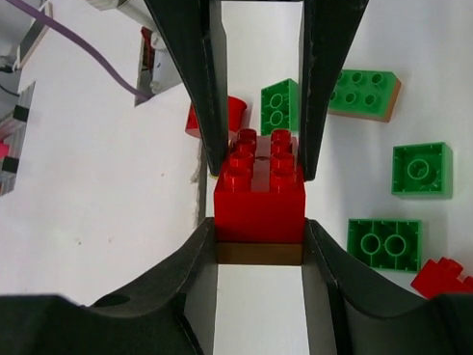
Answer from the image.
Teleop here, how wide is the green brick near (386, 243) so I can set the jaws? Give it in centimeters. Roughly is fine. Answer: 3 centimeters.
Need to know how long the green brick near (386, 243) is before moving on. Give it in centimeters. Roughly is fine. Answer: 5 centimeters.
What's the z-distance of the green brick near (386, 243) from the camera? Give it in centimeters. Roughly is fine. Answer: 23 centimeters.
